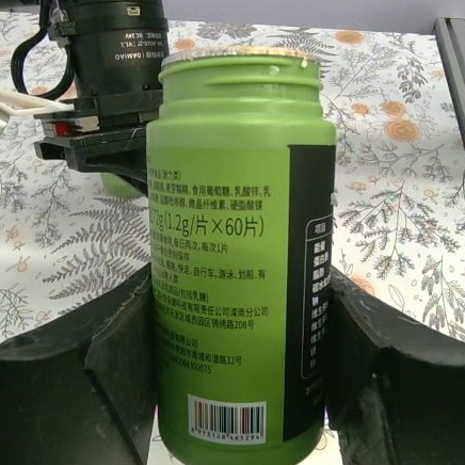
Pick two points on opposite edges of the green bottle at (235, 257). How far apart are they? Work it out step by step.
Actual span ≈ 4.5 cm
Edges: (151, 257), (331, 257)
Span in the image = 331 - 151 = 180 px
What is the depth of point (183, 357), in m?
0.10
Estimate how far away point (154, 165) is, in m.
0.10
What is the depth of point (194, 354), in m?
0.10
